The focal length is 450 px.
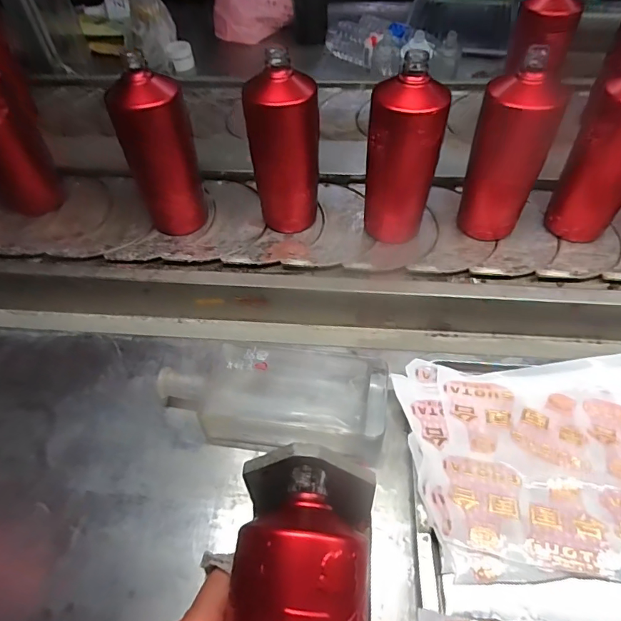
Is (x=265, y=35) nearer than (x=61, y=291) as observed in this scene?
No

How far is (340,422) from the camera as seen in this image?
0.41 m

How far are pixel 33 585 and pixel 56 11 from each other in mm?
1233

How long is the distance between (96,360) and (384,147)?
1.368 feet

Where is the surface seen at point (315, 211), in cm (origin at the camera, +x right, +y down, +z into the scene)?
(0.6, -13.7, 62.0)

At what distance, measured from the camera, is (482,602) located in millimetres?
349

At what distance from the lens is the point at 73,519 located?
0.41 metres

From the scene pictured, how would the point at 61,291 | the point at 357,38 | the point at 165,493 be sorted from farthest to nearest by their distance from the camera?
the point at 357,38 > the point at 61,291 > the point at 165,493

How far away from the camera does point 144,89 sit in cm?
51.2

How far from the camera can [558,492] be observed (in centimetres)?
40.3

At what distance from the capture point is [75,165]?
0.70 metres

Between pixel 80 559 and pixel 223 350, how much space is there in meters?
0.22

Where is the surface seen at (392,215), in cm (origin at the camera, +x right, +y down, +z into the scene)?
(10.7, -12.2, 58.1)

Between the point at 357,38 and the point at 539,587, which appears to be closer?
the point at 539,587

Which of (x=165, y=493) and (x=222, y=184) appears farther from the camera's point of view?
(x=222, y=184)

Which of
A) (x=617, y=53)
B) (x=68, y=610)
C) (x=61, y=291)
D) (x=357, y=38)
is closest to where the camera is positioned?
(x=68, y=610)

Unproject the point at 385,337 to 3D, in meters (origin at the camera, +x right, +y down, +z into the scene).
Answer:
(0.095, 0.035, 0.567)

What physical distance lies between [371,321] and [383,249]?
100 mm

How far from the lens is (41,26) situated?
1054 mm

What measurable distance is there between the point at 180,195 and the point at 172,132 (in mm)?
77

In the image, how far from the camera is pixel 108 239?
0.64 metres

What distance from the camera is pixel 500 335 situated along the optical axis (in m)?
0.56

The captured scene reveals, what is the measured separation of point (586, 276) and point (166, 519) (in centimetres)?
53.6
